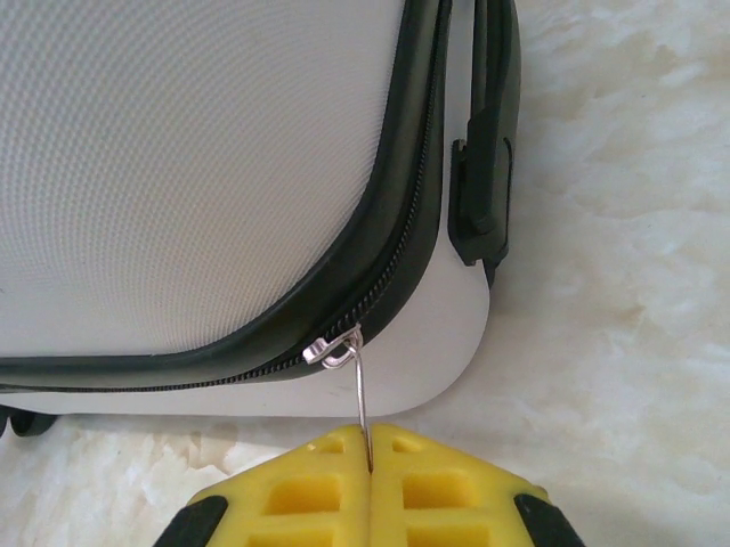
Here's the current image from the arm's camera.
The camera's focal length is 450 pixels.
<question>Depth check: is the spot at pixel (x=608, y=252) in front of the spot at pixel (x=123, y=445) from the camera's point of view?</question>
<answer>Yes.</answer>
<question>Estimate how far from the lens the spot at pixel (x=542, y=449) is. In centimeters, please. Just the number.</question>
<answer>16.5</answer>
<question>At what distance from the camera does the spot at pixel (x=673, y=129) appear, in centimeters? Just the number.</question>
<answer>20.3</answer>
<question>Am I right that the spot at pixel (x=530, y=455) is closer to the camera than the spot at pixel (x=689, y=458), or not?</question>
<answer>No.</answer>
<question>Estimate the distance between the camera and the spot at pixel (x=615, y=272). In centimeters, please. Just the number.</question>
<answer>18.4</answer>
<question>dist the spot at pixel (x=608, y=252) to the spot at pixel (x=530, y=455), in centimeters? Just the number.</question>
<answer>9.1</answer>
